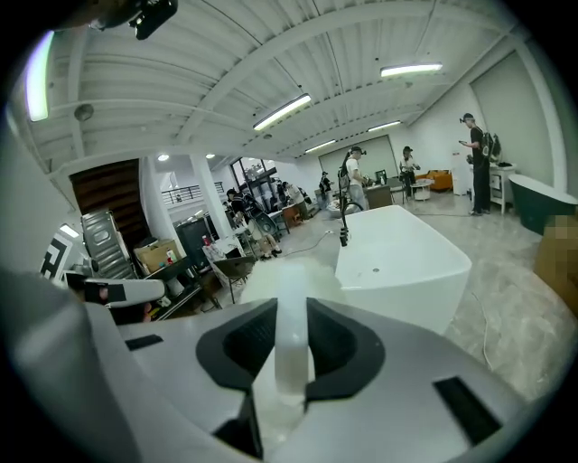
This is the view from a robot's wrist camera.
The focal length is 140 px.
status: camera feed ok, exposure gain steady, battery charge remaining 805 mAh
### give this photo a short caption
gripper view of a busy workshop-like room

### Which of these two is further from the camera: point (x=273, y=176), point (x=379, y=270)?
point (x=273, y=176)

### Give the depth of point (x=372, y=291) relative to the camera.
1.8 feet

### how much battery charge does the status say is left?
805 mAh

### If I'm looking through this camera, how far away is point (x=328, y=259)?
6.6 feet

### Which object, the bathtub at pixel (x=401, y=263) or point (x=403, y=307), has more distance to the camera?
the bathtub at pixel (x=401, y=263)

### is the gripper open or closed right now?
it looks mostly closed, with its black pads either side of a pale upright piece.

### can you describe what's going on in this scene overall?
it's a wide fisheye view of a bright room with a white ceiling, strip lights and a shiny grey floor. a white tub sits just beyond the gripper, with a dark green one off to the right. several people are standing around further back among tables and assorted clutter.

